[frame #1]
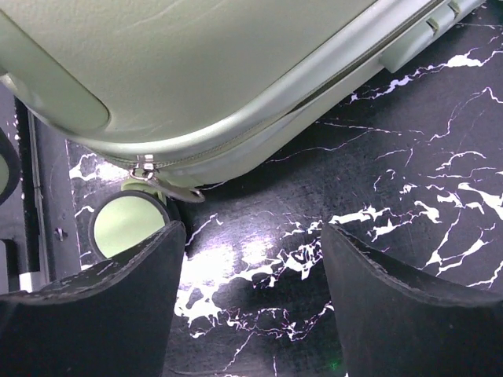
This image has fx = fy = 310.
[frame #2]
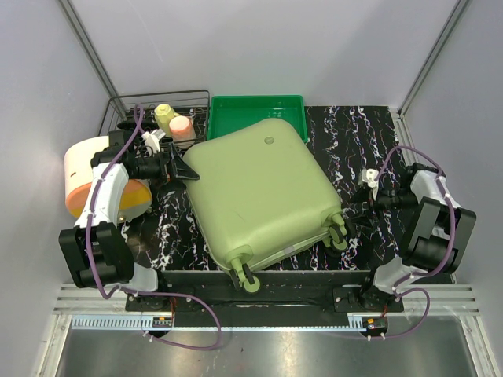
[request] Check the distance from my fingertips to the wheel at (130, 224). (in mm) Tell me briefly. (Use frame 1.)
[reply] 99 millimetres in a straight line.
